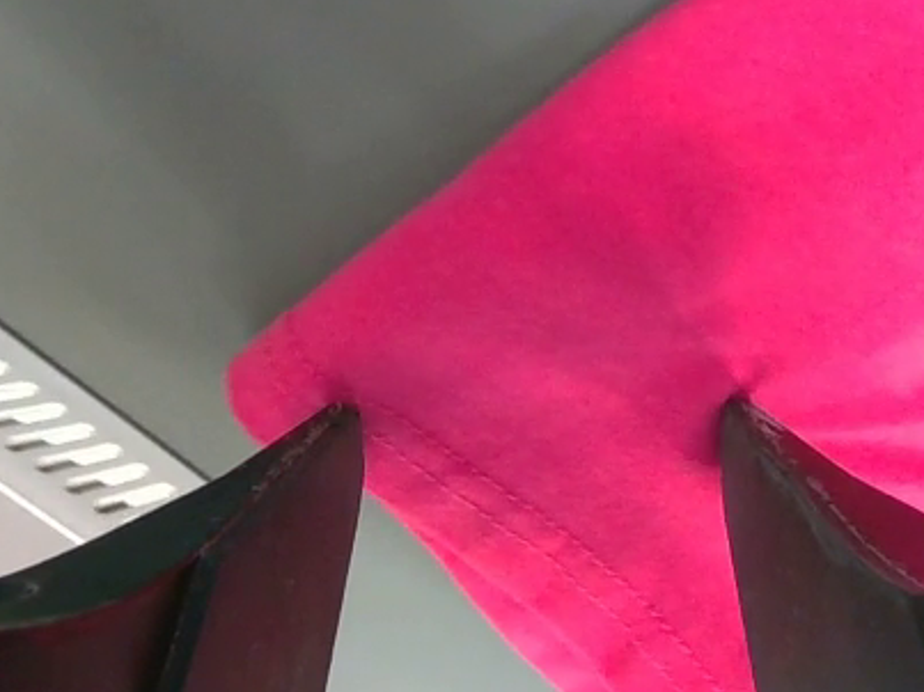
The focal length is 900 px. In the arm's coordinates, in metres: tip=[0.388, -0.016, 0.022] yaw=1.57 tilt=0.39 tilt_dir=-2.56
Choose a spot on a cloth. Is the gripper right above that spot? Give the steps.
Cloth: at (909, 186)
Spot straight below the gripper: (539, 418)
Offset right in the picture ≈ 0.051 m
Offset up in the picture ≈ 0.045 m
Picture right, in the arm's axes = (cos(yaw), sin(yaw)) = (cos(1.57), sin(1.57)) = (0.001, 1.000)
Picture up, in the arm's axes = (-sin(yaw), cos(yaw)) = (-1.000, 0.001)
Move = offset right · picture right + offset up · picture up = 0.051 · (0.001, 1.000) + 0.045 · (-1.000, 0.001) = (-0.045, 0.051) m
Target = tip + move = (0.388, -0.016) + (-0.045, 0.051) = (0.343, 0.035) m
Distance to move = √((-0.045)² + 0.051²) = 0.068 m
Lined up (within 0.02 m)? 0.068 ≥ 0.02, so no
